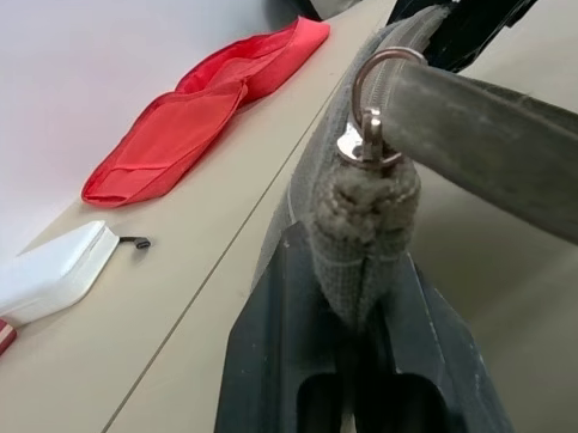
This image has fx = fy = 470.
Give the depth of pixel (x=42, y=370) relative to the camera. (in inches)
approx. 13.1 inches

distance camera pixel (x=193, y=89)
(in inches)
approx. 26.6 inches

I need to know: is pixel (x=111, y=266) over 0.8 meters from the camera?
no

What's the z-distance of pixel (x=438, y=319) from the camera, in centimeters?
approx. 6.2 centimeters

